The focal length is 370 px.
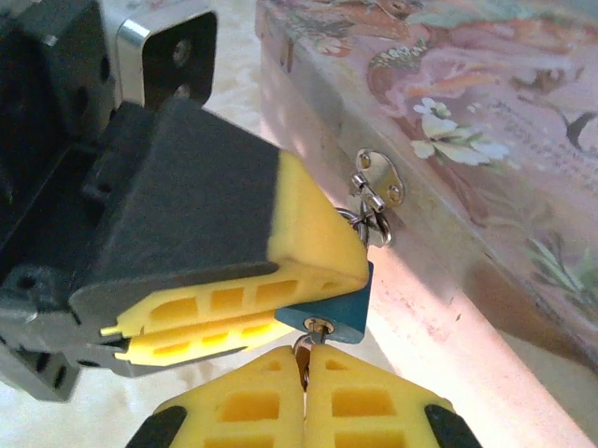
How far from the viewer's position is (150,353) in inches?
3.69

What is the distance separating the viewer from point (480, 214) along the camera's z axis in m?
0.092

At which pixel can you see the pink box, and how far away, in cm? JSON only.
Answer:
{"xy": [467, 112], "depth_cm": 12.5}

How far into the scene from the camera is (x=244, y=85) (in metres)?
0.343

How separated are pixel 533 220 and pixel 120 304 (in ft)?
0.319

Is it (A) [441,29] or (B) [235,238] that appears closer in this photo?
(B) [235,238]

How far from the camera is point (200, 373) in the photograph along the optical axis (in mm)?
199

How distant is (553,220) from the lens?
9.2cm

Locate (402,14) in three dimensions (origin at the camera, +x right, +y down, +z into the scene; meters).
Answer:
(0.050, -0.103, 0.175)

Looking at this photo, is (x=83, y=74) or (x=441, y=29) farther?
(x=441, y=29)

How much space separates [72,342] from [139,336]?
0.62 inches

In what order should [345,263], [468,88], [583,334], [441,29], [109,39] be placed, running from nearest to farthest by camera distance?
[583,334] < [345,263] < [109,39] < [468,88] < [441,29]

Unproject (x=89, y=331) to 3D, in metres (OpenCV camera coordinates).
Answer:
(-0.043, 0.021, 0.074)

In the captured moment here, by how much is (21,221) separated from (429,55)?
0.500 feet

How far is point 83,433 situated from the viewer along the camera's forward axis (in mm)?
189

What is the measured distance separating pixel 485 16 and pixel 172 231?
19.8 centimetres

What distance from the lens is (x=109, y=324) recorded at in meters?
0.075

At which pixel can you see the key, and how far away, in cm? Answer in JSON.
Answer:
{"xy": [303, 347], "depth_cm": 8.9}

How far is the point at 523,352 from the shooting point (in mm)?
82
